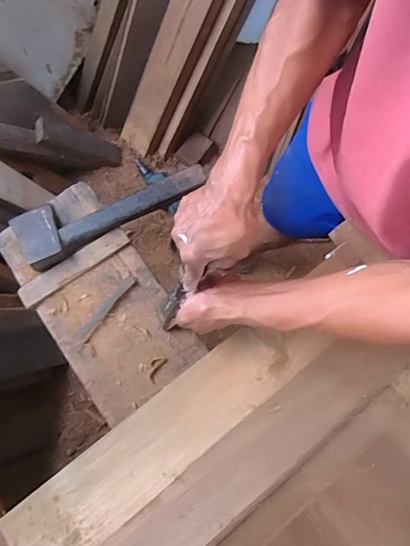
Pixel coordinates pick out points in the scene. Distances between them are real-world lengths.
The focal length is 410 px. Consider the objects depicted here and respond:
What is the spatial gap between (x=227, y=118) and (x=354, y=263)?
881 millimetres

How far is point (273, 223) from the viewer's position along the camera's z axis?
921 mm

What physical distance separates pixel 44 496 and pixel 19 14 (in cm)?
113.2

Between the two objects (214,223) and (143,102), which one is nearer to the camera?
(214,223)

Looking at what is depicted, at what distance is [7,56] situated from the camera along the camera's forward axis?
1071 millimetres

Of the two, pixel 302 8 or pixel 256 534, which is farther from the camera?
pixel 256 534

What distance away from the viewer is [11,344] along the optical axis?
37.18 inches

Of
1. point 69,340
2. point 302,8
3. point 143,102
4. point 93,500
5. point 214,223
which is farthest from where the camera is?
point 143,102

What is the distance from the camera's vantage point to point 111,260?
2.229ft

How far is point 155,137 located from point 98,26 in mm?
378

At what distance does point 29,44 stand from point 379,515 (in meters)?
1.323

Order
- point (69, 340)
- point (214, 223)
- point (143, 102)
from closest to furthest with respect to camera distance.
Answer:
point (214, 223) < point (69, 340) < point (143, 102)

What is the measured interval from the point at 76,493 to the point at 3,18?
1118 millimetres

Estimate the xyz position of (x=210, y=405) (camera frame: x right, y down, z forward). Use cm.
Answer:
(0.6, 18.0, 58.6)

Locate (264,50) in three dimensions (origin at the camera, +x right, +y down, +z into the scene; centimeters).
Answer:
(5.8, -21.9, 38.6)

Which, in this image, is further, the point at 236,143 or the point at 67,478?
the point at 67,478

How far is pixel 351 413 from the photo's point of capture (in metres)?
0.601

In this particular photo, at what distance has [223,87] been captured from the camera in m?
1.268

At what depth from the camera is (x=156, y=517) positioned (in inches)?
21.61

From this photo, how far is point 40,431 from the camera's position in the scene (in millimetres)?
1068

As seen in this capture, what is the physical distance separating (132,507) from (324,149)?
55.1 cm

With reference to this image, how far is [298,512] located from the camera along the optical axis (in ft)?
1.870

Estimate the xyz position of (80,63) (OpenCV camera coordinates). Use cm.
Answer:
(-40.4, -67.7, 124.6)
